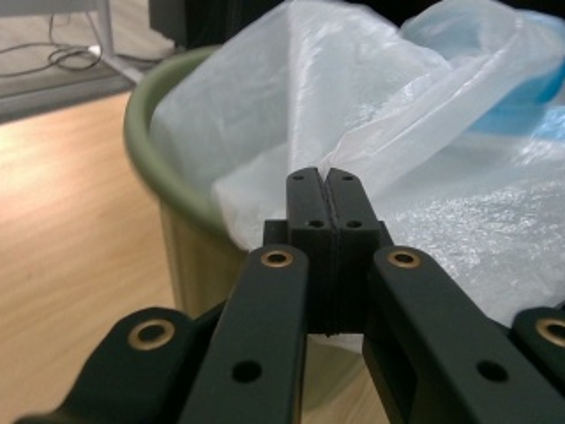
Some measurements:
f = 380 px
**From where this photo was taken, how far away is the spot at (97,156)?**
around 0.465m

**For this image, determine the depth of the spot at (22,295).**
around 0.317m

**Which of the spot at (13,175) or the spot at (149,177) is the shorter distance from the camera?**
the spot at (149,177)

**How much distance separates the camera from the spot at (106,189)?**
around 0.426m

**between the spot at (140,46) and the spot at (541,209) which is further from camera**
the spot at (140,46)

